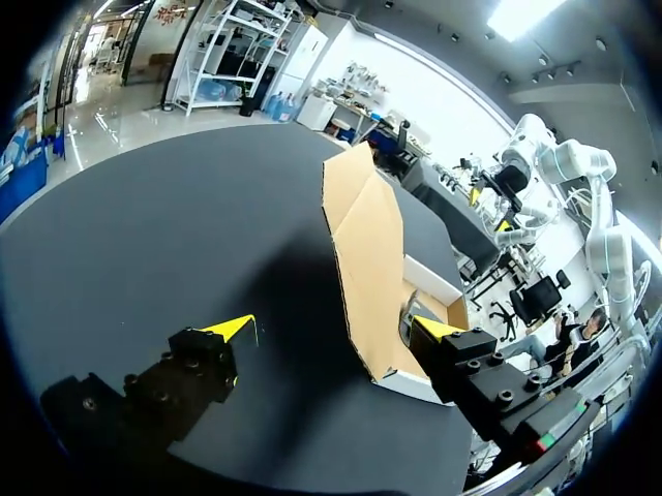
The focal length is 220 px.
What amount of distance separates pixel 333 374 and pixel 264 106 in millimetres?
4212

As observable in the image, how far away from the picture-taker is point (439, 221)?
27.82 inches

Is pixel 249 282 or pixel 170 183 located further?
pixel 170 183

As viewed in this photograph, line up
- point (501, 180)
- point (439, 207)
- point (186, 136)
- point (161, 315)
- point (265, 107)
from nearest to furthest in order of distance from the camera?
point (161, 315) → point (186, 136) → point (501, 180) → point (439, 207) → point (265, 107)

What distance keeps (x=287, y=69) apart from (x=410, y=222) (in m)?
4.009

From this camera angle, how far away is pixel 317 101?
3319mm

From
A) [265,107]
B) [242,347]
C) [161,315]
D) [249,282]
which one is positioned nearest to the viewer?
[242,347]

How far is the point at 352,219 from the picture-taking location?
0.150m

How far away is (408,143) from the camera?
387.5 cm

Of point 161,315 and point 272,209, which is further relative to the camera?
point 272,209

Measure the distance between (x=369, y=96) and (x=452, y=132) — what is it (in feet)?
6.502

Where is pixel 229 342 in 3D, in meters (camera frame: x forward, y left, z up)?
(0.076, 0.042, -0.041)

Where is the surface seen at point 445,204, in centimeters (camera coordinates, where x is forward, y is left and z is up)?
(116.5, -66.7, 23.1)

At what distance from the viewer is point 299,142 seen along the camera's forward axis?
580 mm

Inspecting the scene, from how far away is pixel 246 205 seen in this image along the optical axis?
0.287m

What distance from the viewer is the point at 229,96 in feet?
8.159

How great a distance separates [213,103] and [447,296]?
11.187ft

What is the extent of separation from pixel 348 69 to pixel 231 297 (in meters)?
5.418

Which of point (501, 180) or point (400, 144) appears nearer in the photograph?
point (501, 180)

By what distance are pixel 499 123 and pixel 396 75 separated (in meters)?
2.507

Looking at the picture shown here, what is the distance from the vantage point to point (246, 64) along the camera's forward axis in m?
2.328

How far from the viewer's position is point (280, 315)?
0.200 m

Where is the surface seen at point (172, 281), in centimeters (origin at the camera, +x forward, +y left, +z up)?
(16.2, 15.0, -3.6)
